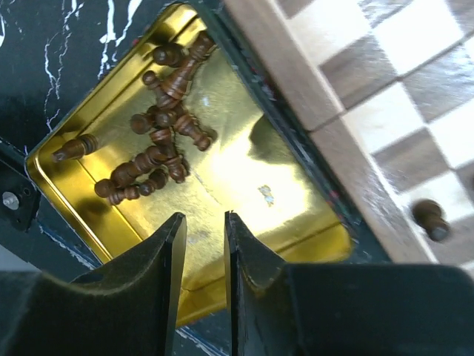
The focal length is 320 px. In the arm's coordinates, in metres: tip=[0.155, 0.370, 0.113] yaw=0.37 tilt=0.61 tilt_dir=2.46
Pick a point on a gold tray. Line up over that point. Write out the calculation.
Gold tray: at (248, 179)
Spot straight below the gripper: (249, 163)
Error right in the image: about -0.001 m
Error up in the image: about -0.013 m
Image right, in the arm's axes = (cos(yaw), sin(yaw)) = (cos(0.37), sin(0.37)) = (0.932, 0.362)
Image up, in the arm's axes = (-sin(yaw), cos(yaw)) = (-0.362, 0.932)
Move = error right * image right + error up * image up = -0.001 * (0.932, 0.362) + (-0.013) * (-0.362, 0.932) = (0.004, -0.012) m
New position = tip + move = (0.155, 0.370) + (0.004, -0.012) = (0.159, 0.358) m
Length of the move = sqrt(0.004^2 + (-0.012)^2) = 0.013 m
Already lined up (within 0.02 m)? 0.013 < 0.02, so yes
